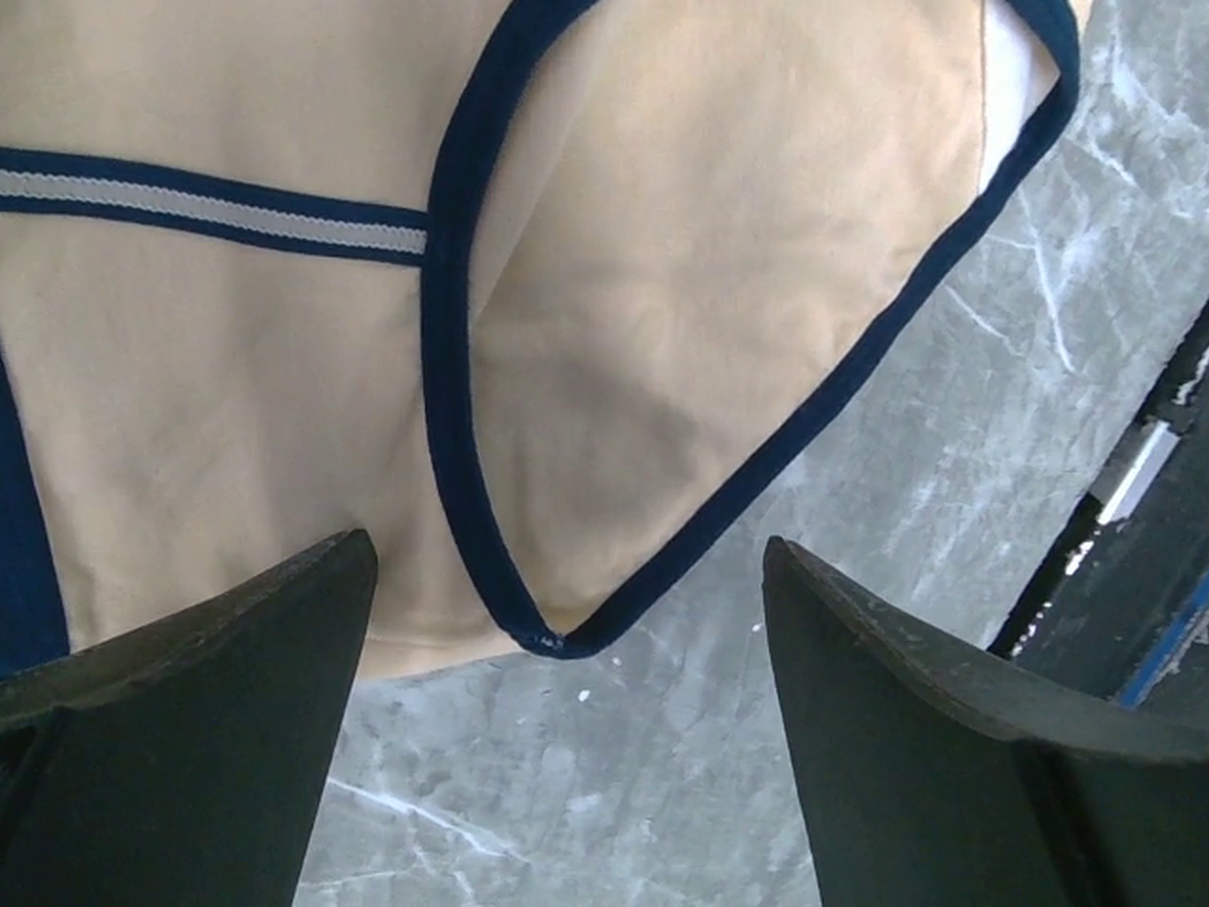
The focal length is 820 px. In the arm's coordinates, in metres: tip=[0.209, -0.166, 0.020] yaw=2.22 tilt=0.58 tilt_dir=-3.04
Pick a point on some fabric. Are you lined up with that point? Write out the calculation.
Fabric: at (456, 273)
Going straight down, the gripper lands at: (541, 516)
Offset right in the picture ≈ -0.016 m
Offset up in the picture ≈ 0.051 m
Picture right, in the arm's axes = (cos(yaw), sin(yaw)) = (cos(2.22), sin(2.22)) = (-0.605, 0.797)
Picture up, in the arm's axes = (-sin(yaw), cos(yaw)) = (-0.797, -0.605)
Move = offset right × picture right + offset up × picture up = -0.016 × (-0.605, 0.797) + 0.051 × (-0.797, -0.605) = (-0.031, -0.044) m
Target = tip + move = (0.209, -0.166) + (-0.031, -0.044) = (0.178, -0.210) m
Length of the move = √((-0.031)² + (-0.044)²) = 0.054 m
Lined up (within 0.02 m)? 0.054 ≥ 0.02, so no
